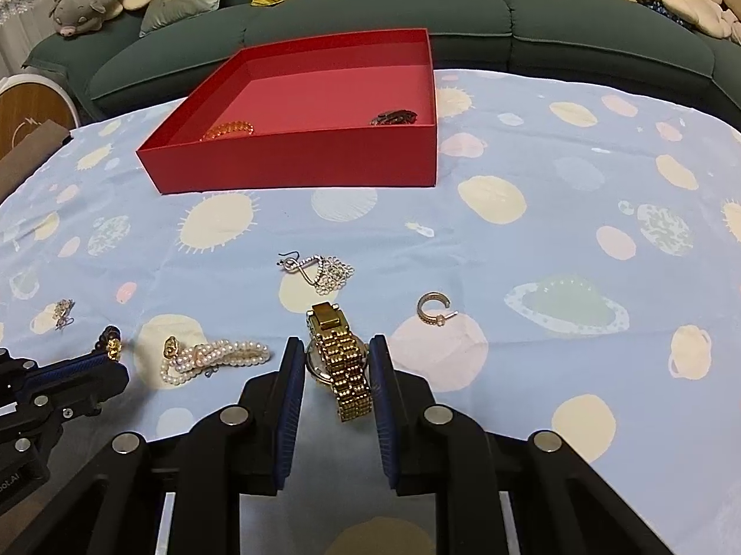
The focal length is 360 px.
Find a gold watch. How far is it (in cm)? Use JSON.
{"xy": [339, 359], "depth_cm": 11.6}
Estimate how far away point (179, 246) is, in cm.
24.9
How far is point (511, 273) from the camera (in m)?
0.183
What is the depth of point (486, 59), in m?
0.767
